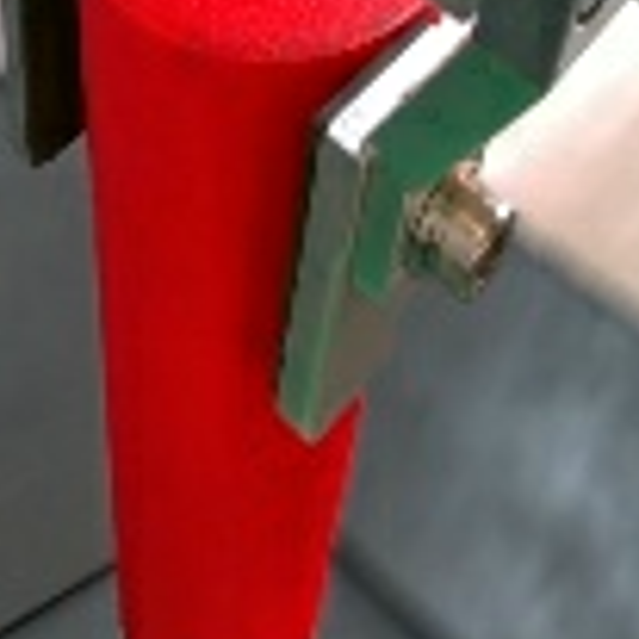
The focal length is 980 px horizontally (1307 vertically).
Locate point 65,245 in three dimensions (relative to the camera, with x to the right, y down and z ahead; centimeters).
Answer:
(-14.3, -3.2, 53.8)

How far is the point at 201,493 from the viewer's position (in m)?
0.177

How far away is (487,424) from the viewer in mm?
652

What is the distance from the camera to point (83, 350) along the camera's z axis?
53.9 cm

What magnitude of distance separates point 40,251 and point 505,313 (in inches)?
12.37

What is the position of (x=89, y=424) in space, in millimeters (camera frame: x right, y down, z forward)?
(-129, 44, 536)

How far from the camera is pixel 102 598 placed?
1.720 feet

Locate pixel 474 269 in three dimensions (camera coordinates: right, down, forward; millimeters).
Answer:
(18, -4, 126)

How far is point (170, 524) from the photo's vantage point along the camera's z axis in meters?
0.186

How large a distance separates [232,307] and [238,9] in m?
0.035

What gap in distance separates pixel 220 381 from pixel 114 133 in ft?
0.119

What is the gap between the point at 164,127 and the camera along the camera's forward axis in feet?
0.445

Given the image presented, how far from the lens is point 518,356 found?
667 millimetres

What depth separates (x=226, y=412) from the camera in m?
0.165

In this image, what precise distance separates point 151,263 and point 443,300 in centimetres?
54.6

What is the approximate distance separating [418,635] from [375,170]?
51.8 centimetres

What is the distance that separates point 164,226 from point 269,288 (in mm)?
18

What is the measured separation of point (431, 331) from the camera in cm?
67.9
